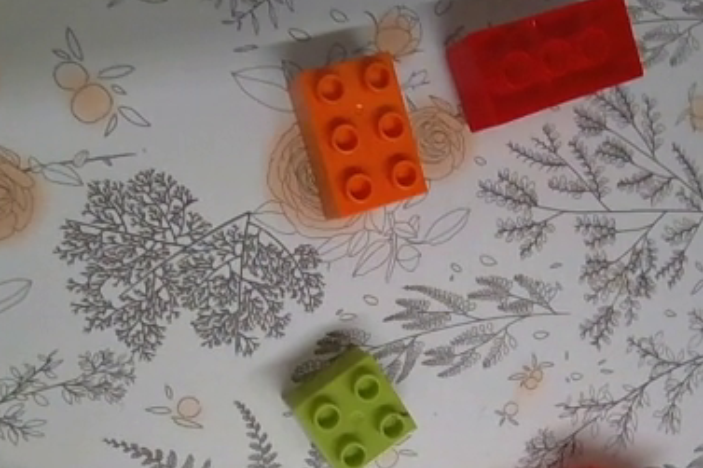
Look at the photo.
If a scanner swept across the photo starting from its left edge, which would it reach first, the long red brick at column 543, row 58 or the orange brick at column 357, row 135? the orange brick
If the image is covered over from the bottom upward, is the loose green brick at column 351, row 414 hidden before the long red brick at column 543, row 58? yes
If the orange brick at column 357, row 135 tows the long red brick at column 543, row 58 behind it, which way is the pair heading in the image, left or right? left
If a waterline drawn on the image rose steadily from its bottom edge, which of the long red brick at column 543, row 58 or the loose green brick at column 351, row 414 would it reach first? the loose green brick
